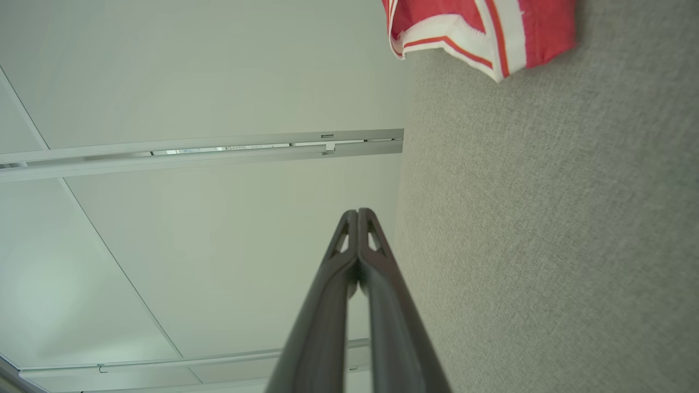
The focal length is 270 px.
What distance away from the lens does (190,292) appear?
0.970 metres

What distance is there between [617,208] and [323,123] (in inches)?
27.02

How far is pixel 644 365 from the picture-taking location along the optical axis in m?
0.106

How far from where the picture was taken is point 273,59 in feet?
2.125

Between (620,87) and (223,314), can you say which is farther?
(223,314)

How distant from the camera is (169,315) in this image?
1.026m

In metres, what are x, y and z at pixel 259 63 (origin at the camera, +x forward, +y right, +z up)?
(0.649, -0.215, 0.324)

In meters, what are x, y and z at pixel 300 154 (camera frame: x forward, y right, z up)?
(0.762, -0.135, 0.118)

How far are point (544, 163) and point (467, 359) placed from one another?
191 millimetres

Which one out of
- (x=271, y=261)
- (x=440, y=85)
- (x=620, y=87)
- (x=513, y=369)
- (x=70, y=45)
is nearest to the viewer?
(x=620, y=87)

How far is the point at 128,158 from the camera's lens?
2.380 feet

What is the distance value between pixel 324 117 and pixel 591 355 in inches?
27.43

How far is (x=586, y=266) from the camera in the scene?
0.130m

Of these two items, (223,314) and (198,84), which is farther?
(223,314)

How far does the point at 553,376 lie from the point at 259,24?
0.749m

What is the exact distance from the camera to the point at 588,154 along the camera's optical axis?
12.6 cm

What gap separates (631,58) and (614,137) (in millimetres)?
32

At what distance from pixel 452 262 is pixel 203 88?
2.292 ft

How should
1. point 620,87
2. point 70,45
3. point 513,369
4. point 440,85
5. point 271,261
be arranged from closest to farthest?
1. point 620,87
2. point 513,369
3. point 440,85
4. point 70,45
5. point 271,261

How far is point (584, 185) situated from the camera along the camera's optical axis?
0.129 m

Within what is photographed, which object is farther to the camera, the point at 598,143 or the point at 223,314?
the point at 223,314

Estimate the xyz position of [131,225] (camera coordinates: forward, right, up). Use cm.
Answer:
(81.6, -66.7, -8.9)

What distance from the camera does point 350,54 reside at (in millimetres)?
658
